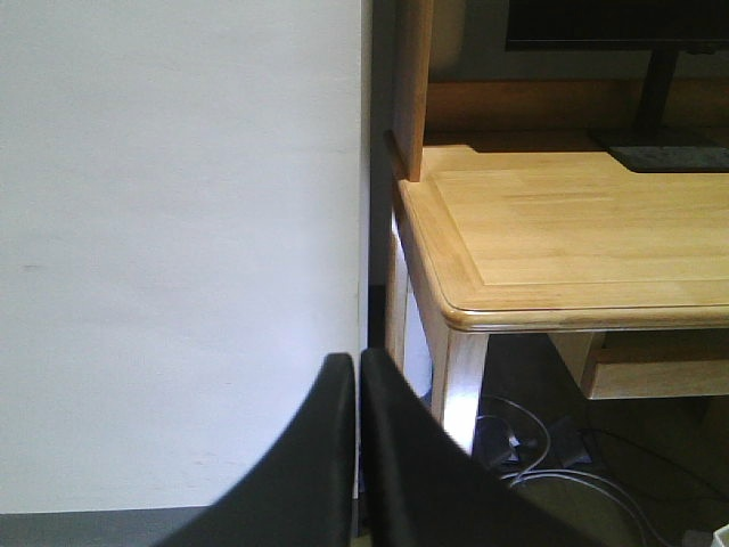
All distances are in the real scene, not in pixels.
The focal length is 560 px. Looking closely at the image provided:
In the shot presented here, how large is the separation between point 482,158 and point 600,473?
2.727 feet

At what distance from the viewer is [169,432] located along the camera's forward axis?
3.026 feet

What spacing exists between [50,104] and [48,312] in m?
0.305

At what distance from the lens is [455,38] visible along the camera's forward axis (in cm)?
91.2

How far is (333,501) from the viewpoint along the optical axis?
0.066 metres

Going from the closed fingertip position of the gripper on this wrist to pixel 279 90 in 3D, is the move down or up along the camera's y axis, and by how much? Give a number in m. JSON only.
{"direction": "up", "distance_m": 0.220}

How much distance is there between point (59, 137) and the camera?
0.688 metres

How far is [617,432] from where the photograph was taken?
1340 millimetres

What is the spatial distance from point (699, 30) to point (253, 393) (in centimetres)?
81.9

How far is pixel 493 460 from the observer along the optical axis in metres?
1.253

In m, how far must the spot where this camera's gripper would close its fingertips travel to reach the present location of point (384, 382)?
0.022

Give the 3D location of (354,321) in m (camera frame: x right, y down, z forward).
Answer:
(0.005, 0.109, 0.843)

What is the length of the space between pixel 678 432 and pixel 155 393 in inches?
46.73

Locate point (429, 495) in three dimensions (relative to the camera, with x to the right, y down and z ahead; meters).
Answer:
(0.009, 0.029, 0.068)

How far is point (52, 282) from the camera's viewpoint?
78.4 centimetres

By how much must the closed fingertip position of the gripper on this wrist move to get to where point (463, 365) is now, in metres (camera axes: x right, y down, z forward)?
(0.106, 0.081, 0.419)

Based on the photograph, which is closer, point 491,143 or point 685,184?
point 685,184

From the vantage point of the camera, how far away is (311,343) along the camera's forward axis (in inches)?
33.77

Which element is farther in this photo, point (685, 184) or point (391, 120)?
point (391, 120)

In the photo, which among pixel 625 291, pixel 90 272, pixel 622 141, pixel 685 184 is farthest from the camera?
pixel 622 141

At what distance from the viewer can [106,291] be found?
31.29 inches

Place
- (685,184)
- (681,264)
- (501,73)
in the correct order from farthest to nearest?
(501,73)
(685,184)
(681,264)

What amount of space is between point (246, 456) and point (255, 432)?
0.055 meters

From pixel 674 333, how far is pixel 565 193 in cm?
22.8

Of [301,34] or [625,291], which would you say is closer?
[625,291]

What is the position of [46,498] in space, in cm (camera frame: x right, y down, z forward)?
(-52.6, 42.9, 97.7)

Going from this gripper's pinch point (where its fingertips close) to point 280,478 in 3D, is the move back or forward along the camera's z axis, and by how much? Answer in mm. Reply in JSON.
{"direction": "back", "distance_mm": 48}
